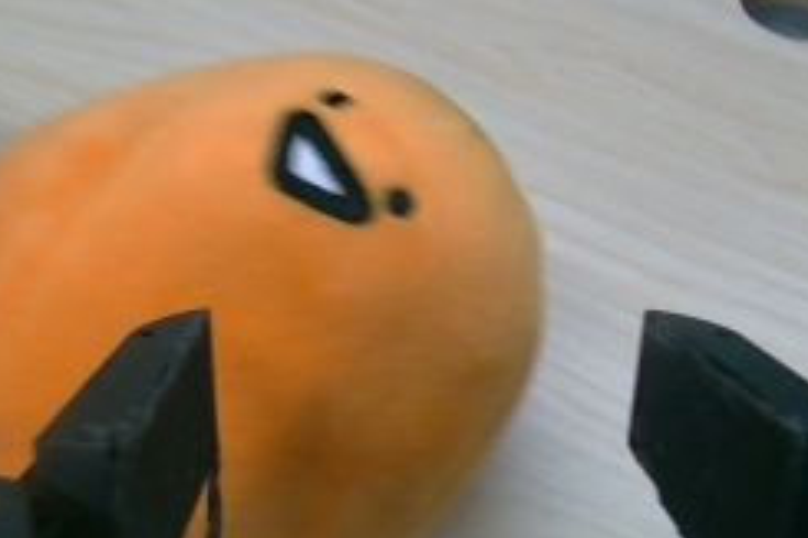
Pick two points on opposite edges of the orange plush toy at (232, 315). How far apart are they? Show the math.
True size ≈ 10.4 cm
Edge pixels: (44, 127), (436, 519)
Size in the image = √((436 - 44)² + (519 - 127)²) = 554 px
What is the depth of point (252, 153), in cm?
10.6
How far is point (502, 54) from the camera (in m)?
0.294
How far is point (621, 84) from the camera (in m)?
0.281
